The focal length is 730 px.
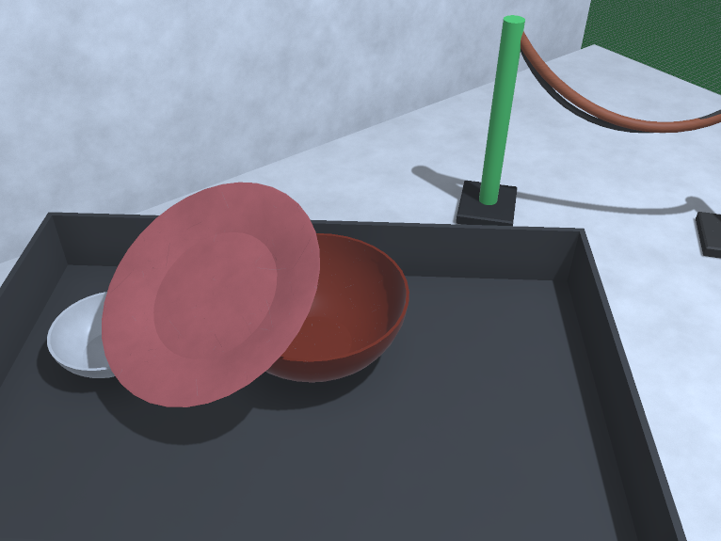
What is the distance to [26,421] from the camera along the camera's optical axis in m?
0.682

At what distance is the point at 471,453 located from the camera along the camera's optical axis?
659 millimetres

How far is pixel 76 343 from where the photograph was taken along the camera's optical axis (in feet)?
2.455

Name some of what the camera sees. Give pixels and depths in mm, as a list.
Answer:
- plate [210,294]: 694 mm

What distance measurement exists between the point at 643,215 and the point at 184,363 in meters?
0.624

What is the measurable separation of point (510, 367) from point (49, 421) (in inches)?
17.77

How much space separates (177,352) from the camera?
676 mm

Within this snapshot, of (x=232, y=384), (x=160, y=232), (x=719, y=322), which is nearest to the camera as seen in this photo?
(x=232, y=384)

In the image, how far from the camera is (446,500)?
0.622 m

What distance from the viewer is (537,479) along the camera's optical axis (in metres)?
0.639

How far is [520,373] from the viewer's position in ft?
2.411

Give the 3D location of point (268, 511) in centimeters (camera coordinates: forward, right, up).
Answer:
(61.3, -7.7, -20.3)

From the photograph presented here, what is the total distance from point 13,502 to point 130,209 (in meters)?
0.460

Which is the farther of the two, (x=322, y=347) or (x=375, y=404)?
(x=322, y=347)

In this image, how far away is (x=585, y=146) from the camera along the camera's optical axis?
1.089 meters

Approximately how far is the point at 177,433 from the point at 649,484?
1.347 feet

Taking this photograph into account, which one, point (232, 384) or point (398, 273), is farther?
point (398, 273)

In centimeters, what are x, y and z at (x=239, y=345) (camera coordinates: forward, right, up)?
(65.3, -10.9, -6.8)
